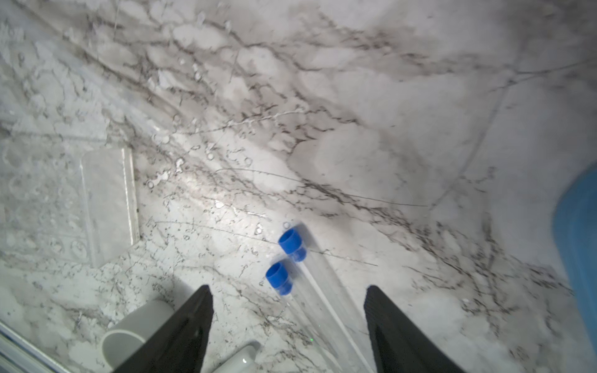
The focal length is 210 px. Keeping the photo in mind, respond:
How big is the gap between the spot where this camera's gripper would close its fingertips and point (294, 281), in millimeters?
79

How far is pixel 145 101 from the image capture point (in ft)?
0.498

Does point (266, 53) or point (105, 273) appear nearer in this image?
point (266, 53)

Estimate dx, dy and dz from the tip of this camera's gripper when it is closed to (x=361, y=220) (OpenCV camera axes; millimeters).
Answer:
(54, -22, 59)

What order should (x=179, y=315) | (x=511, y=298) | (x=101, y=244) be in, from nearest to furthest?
1. (x=179, y=315)
2. (x=511, y=298)
3. (x=101, y=244)

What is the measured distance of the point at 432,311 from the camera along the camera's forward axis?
0.162 meters

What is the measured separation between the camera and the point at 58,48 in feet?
0.495

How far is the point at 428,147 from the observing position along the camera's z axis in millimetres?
138

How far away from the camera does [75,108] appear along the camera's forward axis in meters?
0.159

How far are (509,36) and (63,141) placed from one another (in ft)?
1.032

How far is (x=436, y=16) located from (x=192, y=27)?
15.1cm

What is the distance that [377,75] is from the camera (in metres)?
0.132

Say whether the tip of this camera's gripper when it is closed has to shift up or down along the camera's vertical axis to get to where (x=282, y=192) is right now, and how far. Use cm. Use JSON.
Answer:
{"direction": "up", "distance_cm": 4.1}

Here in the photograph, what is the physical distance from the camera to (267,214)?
16.0 centimetres

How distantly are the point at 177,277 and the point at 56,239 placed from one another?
4.56 inches

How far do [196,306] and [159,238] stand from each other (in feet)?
0.394

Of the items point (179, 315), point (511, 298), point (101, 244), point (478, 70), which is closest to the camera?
point (179, 315)

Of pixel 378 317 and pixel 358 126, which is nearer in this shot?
pixel 378 317

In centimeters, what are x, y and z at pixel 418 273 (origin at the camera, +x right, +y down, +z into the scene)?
(9.7, 6.6, 15.7)

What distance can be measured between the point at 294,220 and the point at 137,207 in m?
0.129

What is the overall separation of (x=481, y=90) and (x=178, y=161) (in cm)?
20.8

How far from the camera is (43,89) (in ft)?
0.521

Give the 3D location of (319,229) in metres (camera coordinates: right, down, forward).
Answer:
(0.023, 0.036, 0.158)

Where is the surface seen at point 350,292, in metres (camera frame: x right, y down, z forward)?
(0.049, 0.085, 0.166)

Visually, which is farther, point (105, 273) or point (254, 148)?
point (105, 273)

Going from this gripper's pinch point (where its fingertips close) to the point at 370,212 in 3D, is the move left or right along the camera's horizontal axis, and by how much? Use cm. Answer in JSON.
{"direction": "right", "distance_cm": 6.0}

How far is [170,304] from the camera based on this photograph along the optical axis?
0.189 m
